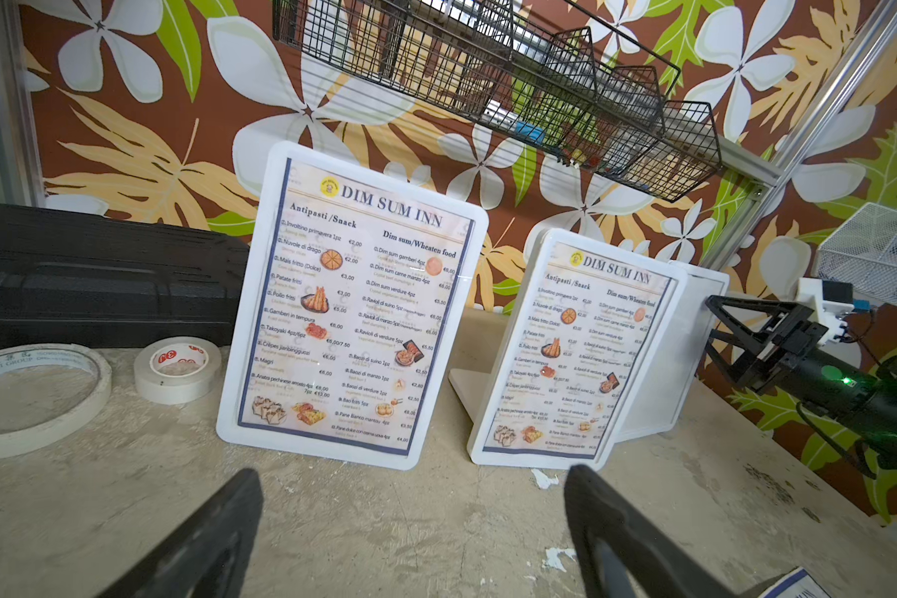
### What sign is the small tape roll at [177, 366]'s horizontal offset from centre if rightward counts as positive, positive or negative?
negative

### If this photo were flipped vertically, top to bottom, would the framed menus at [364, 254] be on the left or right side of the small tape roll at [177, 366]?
right

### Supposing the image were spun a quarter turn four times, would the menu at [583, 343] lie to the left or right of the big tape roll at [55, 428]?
right

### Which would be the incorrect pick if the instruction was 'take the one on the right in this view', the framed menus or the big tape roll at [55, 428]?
the big tape roll

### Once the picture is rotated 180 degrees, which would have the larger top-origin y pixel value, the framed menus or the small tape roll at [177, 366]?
the framed menus

